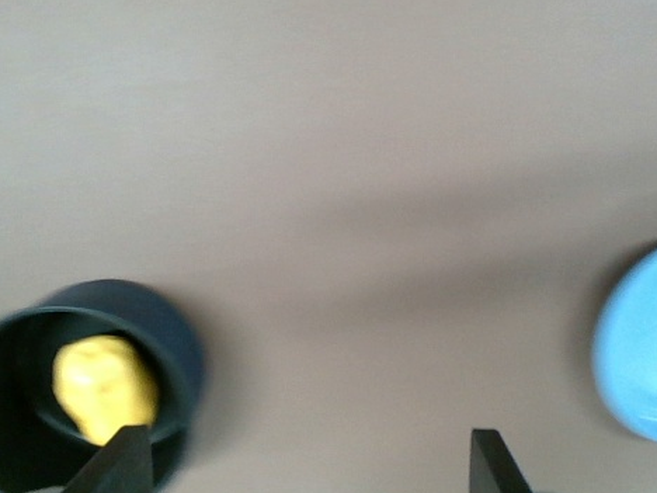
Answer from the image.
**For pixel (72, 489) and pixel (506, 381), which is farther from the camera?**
I'd go with pixel (506, 381).

